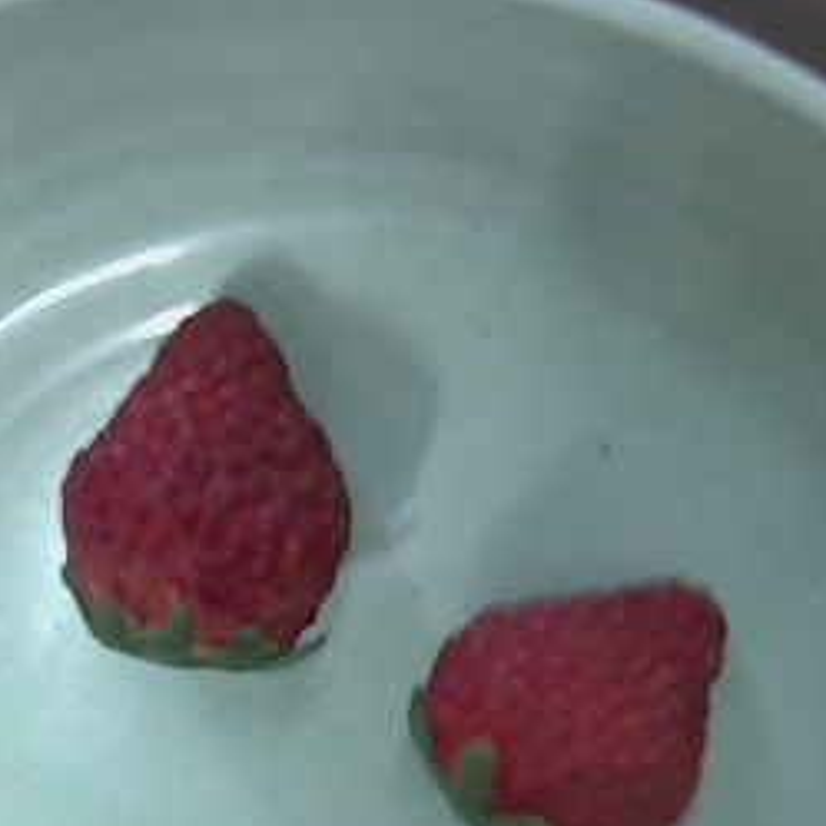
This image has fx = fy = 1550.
Input: Determine the physical width of the red strawberry located at <207, 505>. (Unit: centimeters)
Output: Roughly 3.1 cm
Input: Tell me the distance from the viewpoint to the red strawberry located at <207, 505>. (Unit: centimeters)
Output: Roughly 15.7 cm
Input: I'd like the distance from the camera to the pale mint plate located at <628, 313>. (Unit: centimeters)
Output: Roughly 15.9 cm
